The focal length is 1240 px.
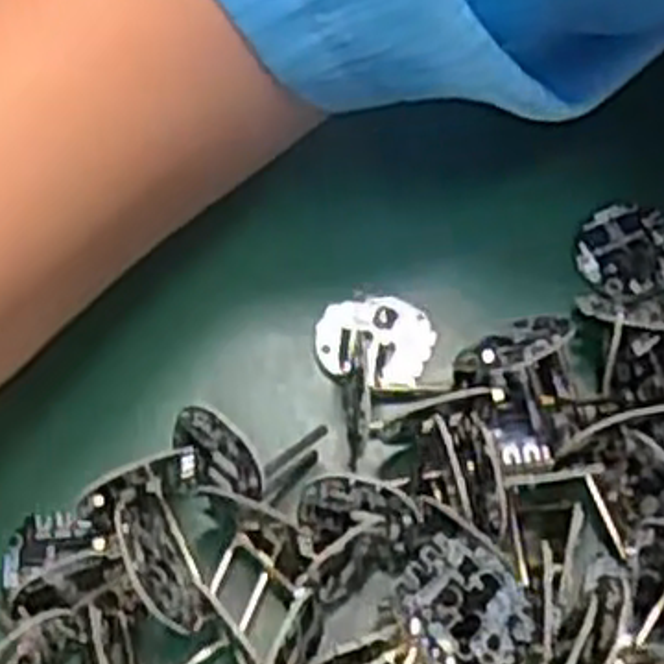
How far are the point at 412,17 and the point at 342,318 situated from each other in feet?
0.215

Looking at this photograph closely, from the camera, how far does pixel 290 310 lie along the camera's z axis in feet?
0.910

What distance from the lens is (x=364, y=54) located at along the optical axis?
0.239 m

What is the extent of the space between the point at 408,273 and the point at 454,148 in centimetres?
3.1

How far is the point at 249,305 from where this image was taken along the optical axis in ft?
0.899

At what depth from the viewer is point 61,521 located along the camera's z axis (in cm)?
24.0

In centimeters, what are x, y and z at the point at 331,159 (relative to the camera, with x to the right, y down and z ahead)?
(0.0, -3.9, 27.8)

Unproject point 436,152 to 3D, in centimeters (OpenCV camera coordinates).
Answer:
(2.4, -4.1, 28.3)

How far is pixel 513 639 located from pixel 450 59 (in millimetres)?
109

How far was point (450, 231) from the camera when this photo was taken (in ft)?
0.941

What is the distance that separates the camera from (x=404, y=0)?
233mm

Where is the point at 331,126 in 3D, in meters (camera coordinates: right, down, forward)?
(0.000, -0.046, 0.275)

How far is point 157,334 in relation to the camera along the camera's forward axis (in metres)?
0.264

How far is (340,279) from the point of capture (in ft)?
0.922

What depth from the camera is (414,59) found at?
0.793ft
